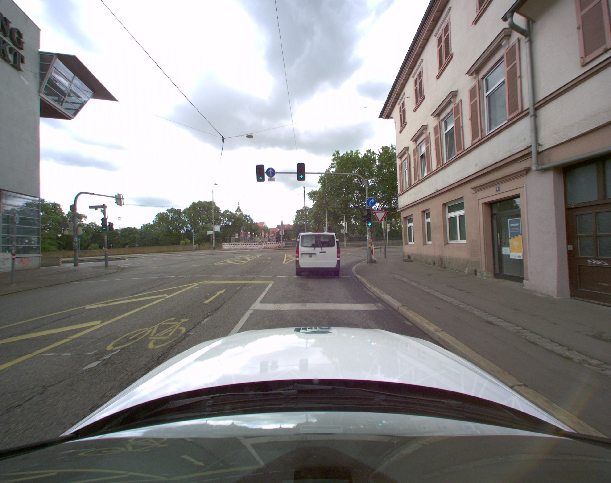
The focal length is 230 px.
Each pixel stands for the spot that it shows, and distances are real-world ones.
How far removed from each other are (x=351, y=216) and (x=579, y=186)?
48.5 metres

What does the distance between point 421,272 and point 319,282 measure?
450 centimetres

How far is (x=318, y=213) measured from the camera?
44.7 metres

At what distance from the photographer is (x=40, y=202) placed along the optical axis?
15.7m

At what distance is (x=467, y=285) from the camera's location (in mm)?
6884

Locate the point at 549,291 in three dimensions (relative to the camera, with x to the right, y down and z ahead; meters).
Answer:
(5.78, 1.23, 5.52)

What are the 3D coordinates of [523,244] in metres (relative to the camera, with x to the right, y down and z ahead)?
(5.84, 0.12, 6.25)

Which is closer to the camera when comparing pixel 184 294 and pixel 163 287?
pixel 184 294

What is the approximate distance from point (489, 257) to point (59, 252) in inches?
2235

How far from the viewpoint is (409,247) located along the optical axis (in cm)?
1463

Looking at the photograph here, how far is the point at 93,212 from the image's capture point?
14.4 meters

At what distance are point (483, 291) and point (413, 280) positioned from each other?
6.79 ft

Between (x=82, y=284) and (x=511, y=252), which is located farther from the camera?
(x=82, y=284)

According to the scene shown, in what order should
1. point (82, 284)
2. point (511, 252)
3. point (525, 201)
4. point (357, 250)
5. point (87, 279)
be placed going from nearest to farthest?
point (525, 201) < point (511, 252) < point (82, 284) < point (87, 279) < point (357, 250)

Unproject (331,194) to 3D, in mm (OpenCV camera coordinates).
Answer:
(3601, -7597, 38379)

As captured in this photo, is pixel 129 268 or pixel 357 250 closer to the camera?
pixel 129 268

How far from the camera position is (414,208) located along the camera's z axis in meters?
13.5

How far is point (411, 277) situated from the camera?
27.9 feet

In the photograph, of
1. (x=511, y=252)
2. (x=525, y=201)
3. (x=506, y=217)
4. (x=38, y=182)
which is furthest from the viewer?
(x=38, y=182)

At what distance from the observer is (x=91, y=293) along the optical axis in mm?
7045

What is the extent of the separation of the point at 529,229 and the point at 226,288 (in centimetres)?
879

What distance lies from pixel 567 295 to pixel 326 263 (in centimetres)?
646

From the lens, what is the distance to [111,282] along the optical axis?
29.4 feet
